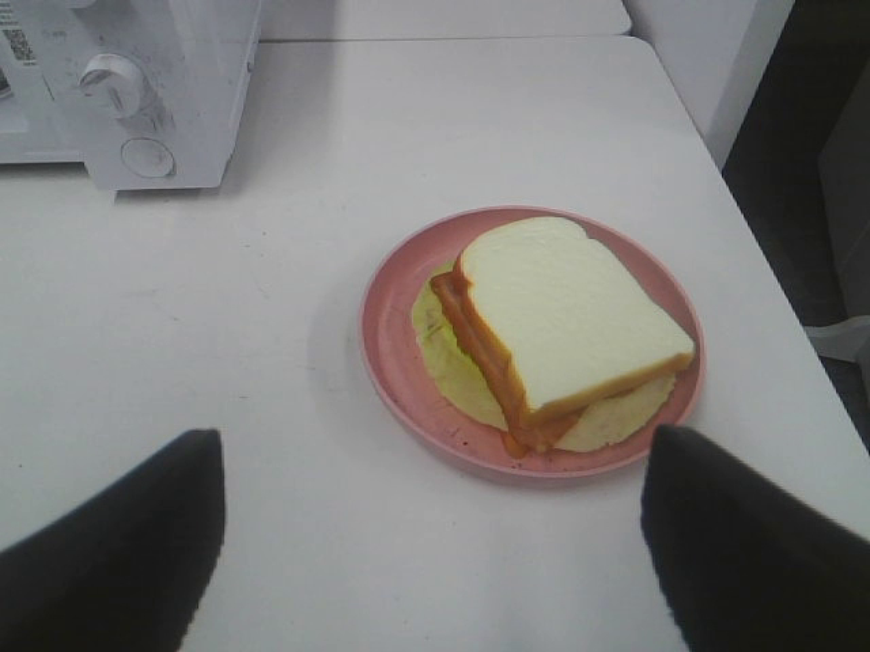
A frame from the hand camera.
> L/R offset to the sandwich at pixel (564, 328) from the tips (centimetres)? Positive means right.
+8
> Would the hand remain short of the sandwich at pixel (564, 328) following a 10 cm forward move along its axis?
Yes.
